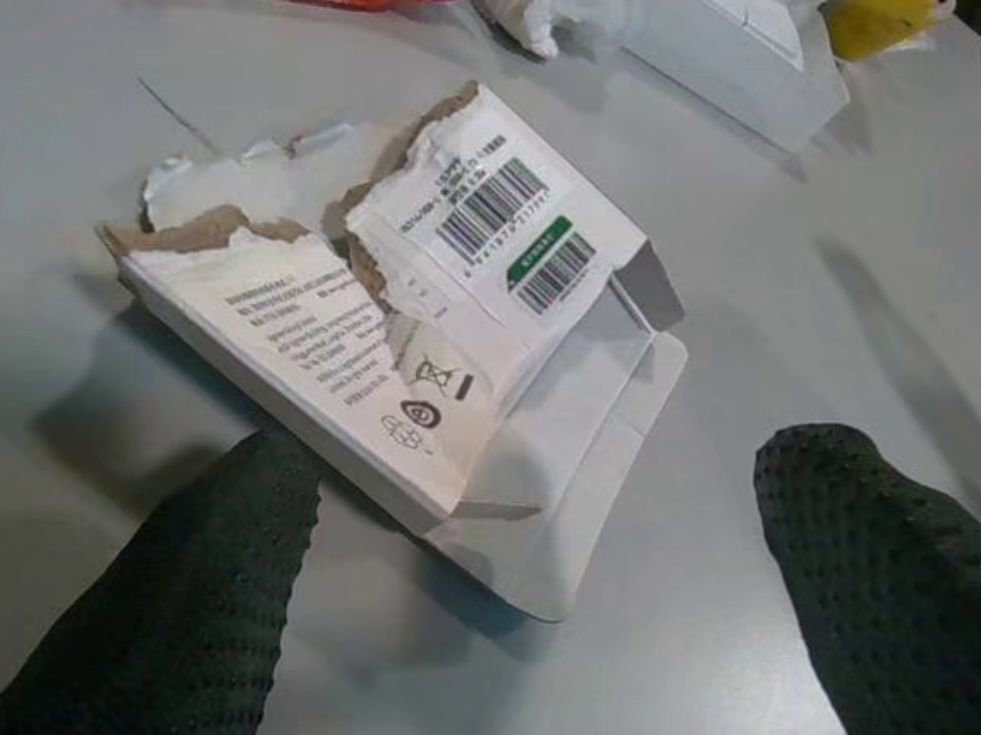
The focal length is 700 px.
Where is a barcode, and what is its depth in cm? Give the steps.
Location: (507, 193)
Edges: (474, 190), (506, 224)
Size in pixels = sqrt((506 - 474)^2 + (224 - 190)^2) = 47 px
Real size: about 1.1 cm
Depth = focal length * real size / size in pixels = 700 * 1.1 / 47 = 16.4 cm
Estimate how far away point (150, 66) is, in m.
0.17
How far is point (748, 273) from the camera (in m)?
0.24
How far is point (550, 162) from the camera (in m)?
0.17
